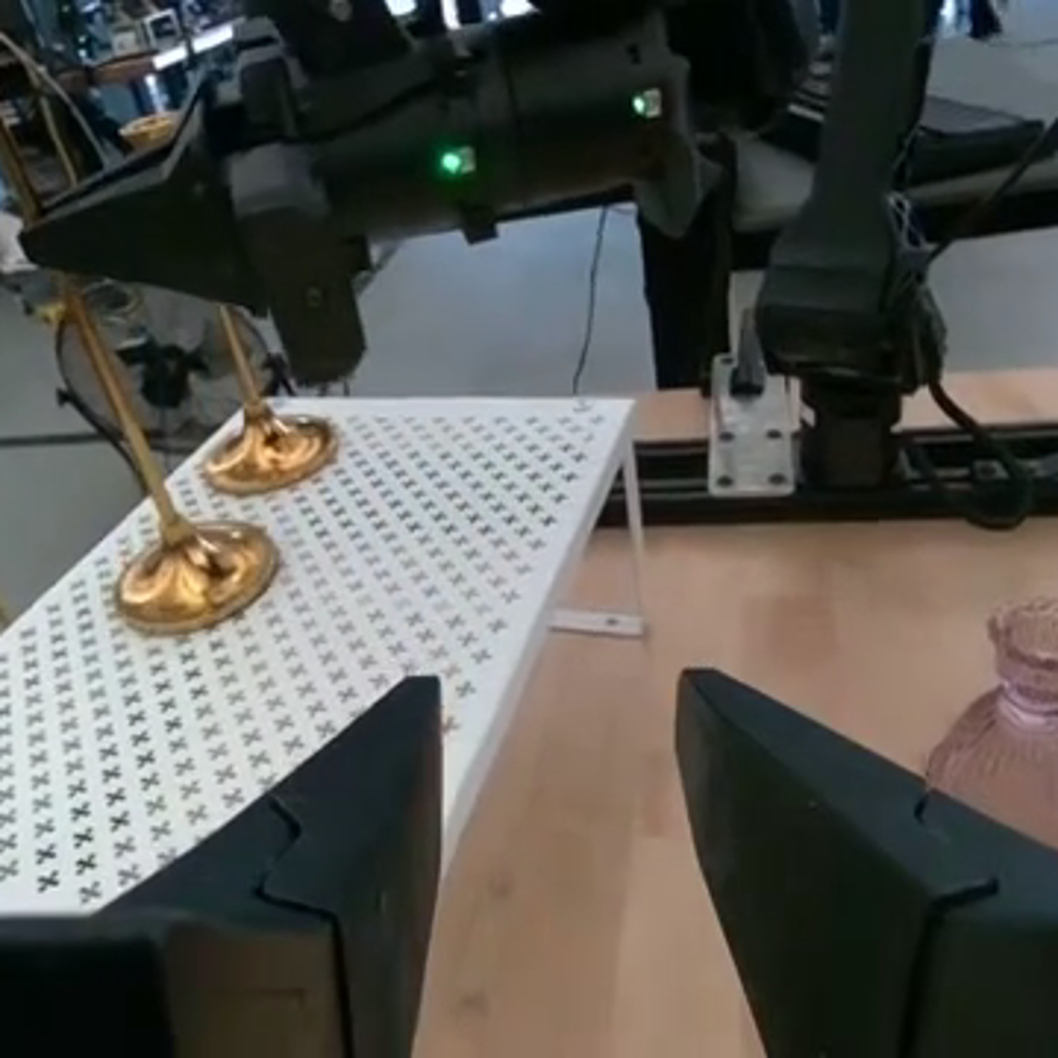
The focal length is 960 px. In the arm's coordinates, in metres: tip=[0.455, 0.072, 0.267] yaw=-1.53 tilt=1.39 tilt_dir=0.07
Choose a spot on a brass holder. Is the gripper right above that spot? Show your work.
Brass holder: pixel (283, 445)
Going straight down, the gripper lands: below the image
Offset right in the image ≈ -0.116 m
Offset up in the image ≈ 0.329 m
Image right, in the arm's axes = (cos(yaw), sin(yaw)) = (cos(-1.53), sin(-1.53)) = (0.041, -0.999)
Image up, in the arm's axes = (-sin(yaw), cos(yaw)) = (0.999, 0.041)
Move = offset right × image right + offset up × image up = -0.116 × (0.041, -0.999) + 0.329 × (0.999, 0.041) = (0.324, 0.129) m
Target = tip + move = (0.455, 0.072) + (0.324, 0.129) = (0.779, 0.201) m
Distance to move = √(0.324² + 0.129²) = 0.349 m
Lined up (within 0.02 m)? 0.349 ≥ 0.02, so no
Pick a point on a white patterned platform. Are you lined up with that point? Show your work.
White patterned platform: pixel (107, 736)
Going straight down, the gripper lands: below the image
Offset right in the image ≈ -0.154 m
Offset up in the image ≈ 0.155 m
Image right, in the arm's axes = (cos(yaw), sin(yaw)) = (cos(-1.53), sin(-1.53)) = (0.041, -0.999)
Image up, in the arm's axes = (-sin(yaw), cos(yaw)) = (0.999, 0.041)
Move = offset right × image right + offset up × image up = -0.154 × (0.041, -0.999) + 0.155 × (0.999, 0.041) = (0.149, 0.160) m
Target = tip + move = (0.455, 0.072) + (0.149, 0.160) = (0.604, 0.232) m
Distance to move = √(0.149² + 0.160²) = 0.219 m
Lined up (within 0.02 m)? 0.219 ≥ 0.02, so no
